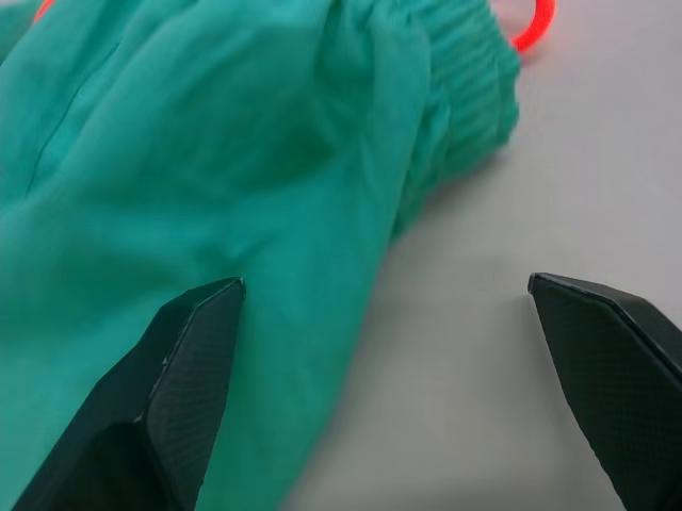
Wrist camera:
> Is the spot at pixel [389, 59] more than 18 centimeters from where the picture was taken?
Nope
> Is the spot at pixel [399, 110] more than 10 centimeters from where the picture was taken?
Nope
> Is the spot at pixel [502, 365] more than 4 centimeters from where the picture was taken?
Yep
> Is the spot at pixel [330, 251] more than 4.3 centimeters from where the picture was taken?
Yep
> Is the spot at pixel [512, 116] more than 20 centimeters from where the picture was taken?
Nope
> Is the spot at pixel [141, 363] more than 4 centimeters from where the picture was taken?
Yep
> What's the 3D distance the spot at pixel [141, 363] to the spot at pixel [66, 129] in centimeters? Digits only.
6.9
